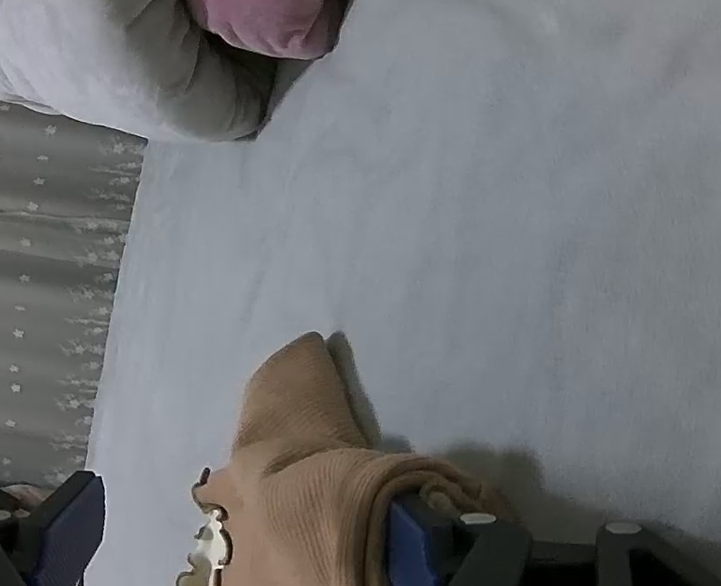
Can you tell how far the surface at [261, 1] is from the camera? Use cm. 31.0 centimeters.
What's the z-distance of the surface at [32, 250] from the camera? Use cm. 216.1 centimeters.
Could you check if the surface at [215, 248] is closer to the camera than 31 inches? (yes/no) Yes.
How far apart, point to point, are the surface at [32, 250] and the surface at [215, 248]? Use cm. 196.2 centimeters.
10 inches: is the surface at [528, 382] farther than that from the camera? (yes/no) No.
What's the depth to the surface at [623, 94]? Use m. 0.138 meters.
